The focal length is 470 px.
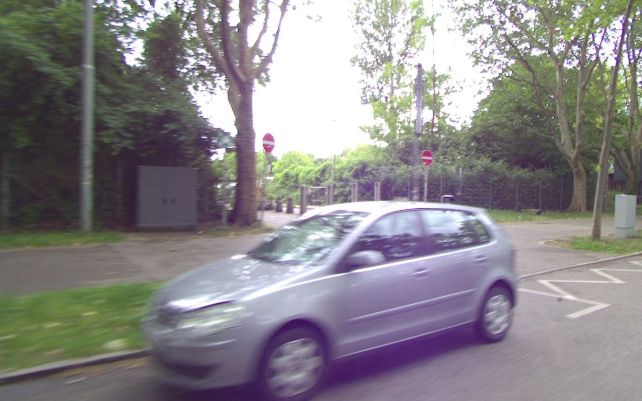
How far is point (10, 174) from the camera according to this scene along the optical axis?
12333mm

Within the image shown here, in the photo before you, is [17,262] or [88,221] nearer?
[17,262]

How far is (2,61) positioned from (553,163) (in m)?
31.3

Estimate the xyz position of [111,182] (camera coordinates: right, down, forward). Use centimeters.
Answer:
(-561, -49, 1345)

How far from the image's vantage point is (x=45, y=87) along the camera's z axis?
46.1ft

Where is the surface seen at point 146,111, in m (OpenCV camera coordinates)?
(-4.66, -2.32, 13.28)

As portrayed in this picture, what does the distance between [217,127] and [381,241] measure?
914 centimetres

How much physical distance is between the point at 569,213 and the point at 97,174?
73.3 ft

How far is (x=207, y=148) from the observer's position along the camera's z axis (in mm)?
14366

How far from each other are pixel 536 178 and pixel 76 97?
2371 centimetres

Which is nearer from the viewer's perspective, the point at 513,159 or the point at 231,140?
the point at 231,140

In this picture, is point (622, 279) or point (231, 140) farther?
point (231, 140)

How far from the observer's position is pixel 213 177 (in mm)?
15272

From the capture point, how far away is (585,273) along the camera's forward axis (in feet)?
28.0

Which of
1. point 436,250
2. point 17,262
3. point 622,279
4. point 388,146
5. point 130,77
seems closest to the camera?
point 436,250

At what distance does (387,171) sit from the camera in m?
26.1

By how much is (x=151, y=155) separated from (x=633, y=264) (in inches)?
485

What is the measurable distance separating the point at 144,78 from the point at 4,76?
4900 mm

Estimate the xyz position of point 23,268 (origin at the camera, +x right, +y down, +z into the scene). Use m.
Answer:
(-4.81, 1.06, 8.25)

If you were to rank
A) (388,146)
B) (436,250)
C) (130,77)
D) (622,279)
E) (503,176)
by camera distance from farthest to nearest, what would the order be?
(388,146) > (503,176) > (130,77) > (622,279) > (436,250)

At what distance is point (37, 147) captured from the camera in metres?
12.6

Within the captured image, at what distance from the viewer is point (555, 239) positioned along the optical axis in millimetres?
14152

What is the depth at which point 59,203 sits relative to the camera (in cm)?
1329
